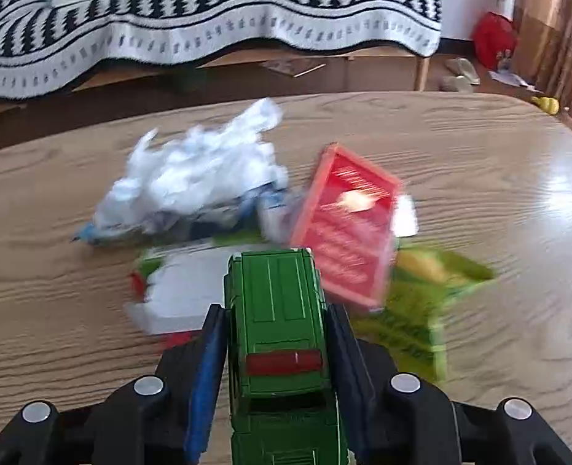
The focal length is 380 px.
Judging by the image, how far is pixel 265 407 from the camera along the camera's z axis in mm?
100

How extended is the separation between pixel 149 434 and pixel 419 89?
1.471m

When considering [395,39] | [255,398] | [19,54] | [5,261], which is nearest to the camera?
[255,398]

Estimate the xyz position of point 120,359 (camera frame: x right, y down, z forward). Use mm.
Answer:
(-101, 78, 207)

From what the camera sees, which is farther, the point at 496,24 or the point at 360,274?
the point at 496,24

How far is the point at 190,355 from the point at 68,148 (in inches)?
14.49

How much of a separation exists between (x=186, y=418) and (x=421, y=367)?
0.160 metres

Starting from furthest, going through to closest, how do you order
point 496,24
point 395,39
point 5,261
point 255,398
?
point 496,24, point 395,39, point 5,261, point 255,398

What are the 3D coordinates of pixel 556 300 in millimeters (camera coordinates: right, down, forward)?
(221, 57, 247)

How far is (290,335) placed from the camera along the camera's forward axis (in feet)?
0.343

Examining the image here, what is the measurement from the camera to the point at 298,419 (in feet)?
0.323

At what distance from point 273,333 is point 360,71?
1.777 m

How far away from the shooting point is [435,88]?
1578 millimetres

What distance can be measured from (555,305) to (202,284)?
268 mm

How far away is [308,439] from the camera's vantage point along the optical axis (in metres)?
0.097

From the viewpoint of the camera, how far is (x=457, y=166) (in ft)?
1.199

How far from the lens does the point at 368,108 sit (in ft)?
1.448

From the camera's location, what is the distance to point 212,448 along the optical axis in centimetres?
17.5

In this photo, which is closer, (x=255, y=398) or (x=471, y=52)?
(x=255, y=398)

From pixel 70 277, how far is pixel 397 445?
256 millimetres

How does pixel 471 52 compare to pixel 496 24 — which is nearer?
pixel 496 24

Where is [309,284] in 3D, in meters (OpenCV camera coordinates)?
(0.007, 0.016, 0.115)

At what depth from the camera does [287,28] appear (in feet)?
3.076
